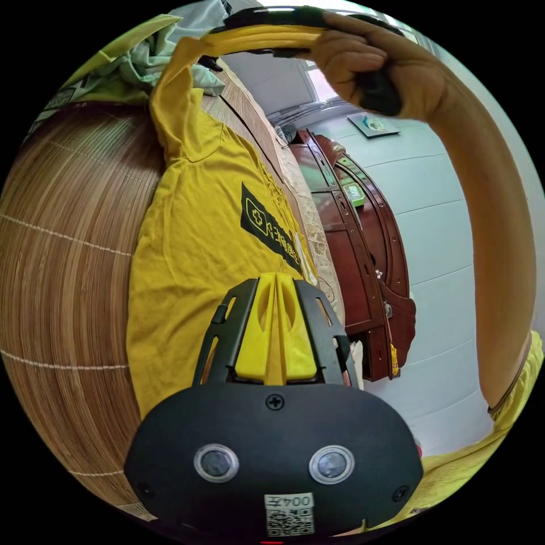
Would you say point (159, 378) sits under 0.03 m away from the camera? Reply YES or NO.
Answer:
NO
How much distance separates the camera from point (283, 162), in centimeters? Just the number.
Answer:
84.0
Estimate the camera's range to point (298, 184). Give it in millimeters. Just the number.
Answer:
922
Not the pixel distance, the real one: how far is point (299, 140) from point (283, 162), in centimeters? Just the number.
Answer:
76.0
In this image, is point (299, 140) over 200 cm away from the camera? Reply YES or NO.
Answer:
NO
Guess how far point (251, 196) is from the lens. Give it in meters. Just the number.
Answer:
0.270
